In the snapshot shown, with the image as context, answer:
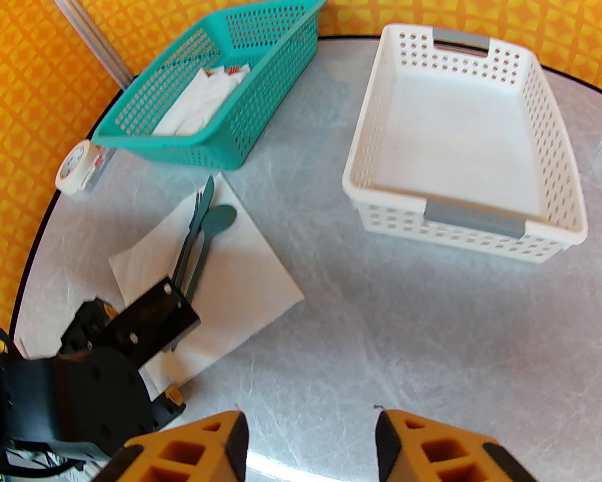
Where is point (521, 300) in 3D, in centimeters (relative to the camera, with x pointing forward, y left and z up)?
(24.0, -20.1, -3.8)

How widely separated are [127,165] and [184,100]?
0.15 meters

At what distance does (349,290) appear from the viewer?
0.944ft

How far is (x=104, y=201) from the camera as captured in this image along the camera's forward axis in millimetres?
442

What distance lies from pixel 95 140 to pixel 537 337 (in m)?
0.58

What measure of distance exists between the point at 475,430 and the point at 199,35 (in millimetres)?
701

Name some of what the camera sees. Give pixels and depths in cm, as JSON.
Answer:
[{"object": "teal basket", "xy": [264, 117], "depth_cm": 37.3}, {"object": "table", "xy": [376, 330], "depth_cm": 26.8}]

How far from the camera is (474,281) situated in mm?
259

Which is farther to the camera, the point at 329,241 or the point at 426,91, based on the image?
the point at 426,91

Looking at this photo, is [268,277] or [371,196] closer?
[371,196]

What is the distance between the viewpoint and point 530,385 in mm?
209

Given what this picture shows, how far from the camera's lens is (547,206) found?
24.8cm

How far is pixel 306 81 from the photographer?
417 mm

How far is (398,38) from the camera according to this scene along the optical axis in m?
0.33

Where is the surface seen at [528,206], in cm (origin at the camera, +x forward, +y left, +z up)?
(26.6, -23.6, 5.6)

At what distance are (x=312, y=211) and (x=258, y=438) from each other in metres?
0.23

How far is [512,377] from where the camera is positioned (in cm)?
21.8

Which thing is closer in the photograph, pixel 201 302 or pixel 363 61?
pixel 201 302
